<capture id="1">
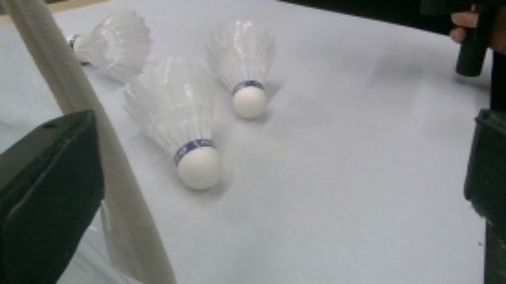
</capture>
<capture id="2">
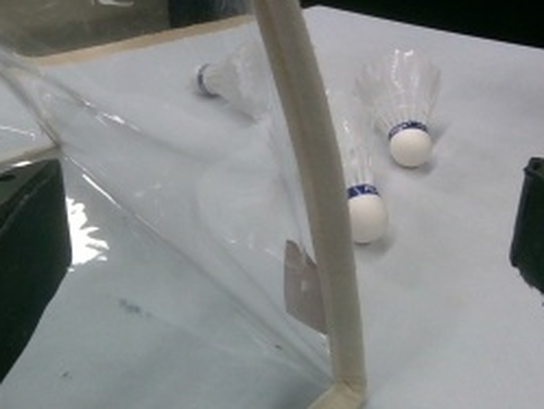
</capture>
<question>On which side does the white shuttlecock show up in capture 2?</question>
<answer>Right</answer>
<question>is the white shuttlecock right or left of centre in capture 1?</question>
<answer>Left</answer>
